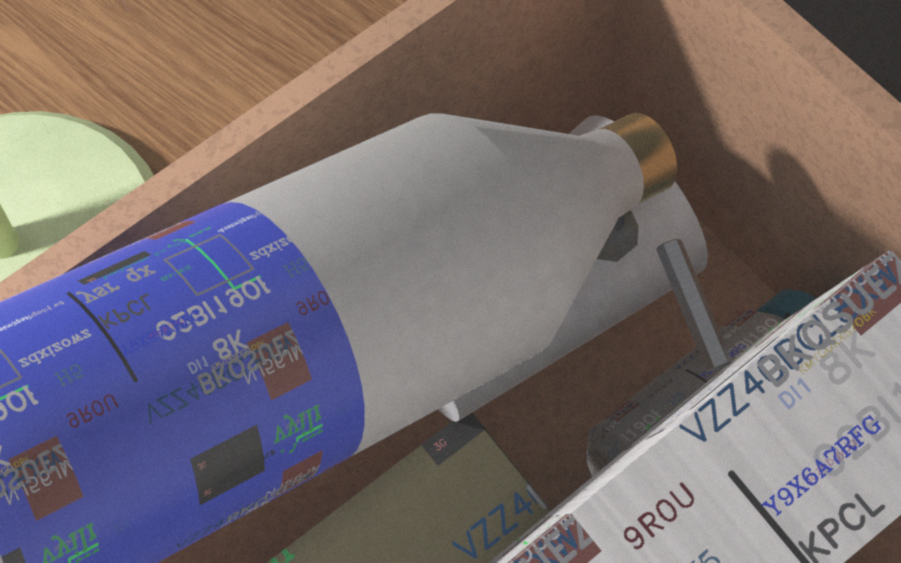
Prompt: What is the distance between the camera and the bottle near (295,327) (inches)?
Response: Around 20 in.

Prompt: How far away from the viewer does point (712,333) sit (inches)?
Response: Around 23 in.

Prompt: am i right that point (628,494) is further from camera than point (881,533)
Response: No.

Prompt: the depth at point (702,307) (inches)?
Response: Around 23 in.

Prompt: Estimate depth: point (322,178). Report lengths in inches.
Response: Around 21 in.

